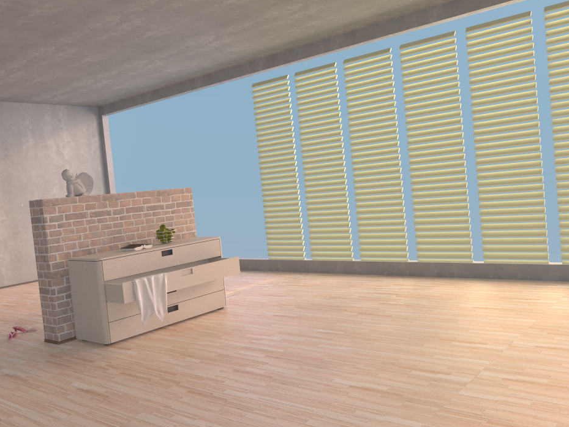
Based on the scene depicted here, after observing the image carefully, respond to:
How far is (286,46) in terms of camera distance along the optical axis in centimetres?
579

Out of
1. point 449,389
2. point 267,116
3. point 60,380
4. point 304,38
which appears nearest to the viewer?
point 449,389

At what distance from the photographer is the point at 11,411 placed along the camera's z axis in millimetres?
2692

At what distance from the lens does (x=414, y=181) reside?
5.22 meters

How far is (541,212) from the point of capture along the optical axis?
14.8 ft

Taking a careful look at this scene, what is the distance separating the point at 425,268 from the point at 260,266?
2117 millimetres

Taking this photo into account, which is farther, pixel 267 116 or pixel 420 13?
pixel 267 116

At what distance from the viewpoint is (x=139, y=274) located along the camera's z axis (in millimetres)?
4128

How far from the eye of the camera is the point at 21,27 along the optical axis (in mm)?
4412

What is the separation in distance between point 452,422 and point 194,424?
1.07 m

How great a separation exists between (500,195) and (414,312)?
1.54 m

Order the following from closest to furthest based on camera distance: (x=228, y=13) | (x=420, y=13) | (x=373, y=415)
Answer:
1. (x=373, y=415)
2. (x=228, y=13)
3. (x=420, y=13)

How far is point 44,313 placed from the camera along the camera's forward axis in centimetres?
403

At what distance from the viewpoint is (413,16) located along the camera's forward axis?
502 cm

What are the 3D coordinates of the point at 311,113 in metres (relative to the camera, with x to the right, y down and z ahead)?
(0.29, -1.08, 5.89)

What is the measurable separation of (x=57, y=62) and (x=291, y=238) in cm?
310

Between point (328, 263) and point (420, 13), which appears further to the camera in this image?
point (328, 263)

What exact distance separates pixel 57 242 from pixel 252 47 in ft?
9.65

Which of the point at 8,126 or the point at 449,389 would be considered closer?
the point at 449,389

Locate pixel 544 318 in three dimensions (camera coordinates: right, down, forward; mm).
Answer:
(1637, 664, 3431)

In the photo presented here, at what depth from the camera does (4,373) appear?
11.0 feet

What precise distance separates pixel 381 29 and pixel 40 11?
3.02 metres

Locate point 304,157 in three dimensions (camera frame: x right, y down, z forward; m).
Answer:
(0.22, -0.62, 6.00)
